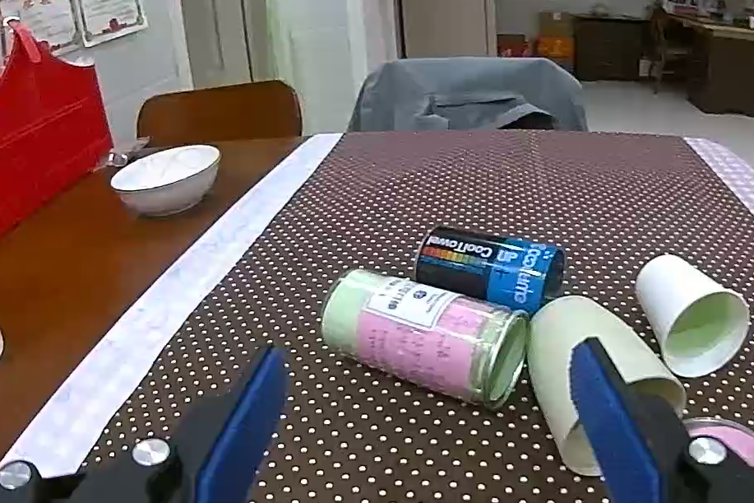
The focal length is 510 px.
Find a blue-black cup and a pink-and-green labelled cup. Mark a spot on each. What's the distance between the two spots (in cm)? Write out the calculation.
Blue-black cup: pixel (492, 267), depth: about 37.4 cm
Pink-and-green labelled cup: pixel (426, 345), depth: about 30.5 cm
Difference in the image plane: about 6.5 cm
Depth difference = 37.4 - 30.5 = 6.9 cm
Straight-line distance = sqrt(difference in the image plane^2 + depth difference^2) = sqrt(6.5^2 + 6.9^2) = 9.5 cm
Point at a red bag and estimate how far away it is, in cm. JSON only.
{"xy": [11, 147], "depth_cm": 63.3}
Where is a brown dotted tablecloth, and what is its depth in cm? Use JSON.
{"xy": [405, 501], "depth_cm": 25.6}
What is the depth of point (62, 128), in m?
0.758
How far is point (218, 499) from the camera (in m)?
0.071
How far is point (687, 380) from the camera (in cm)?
31.9
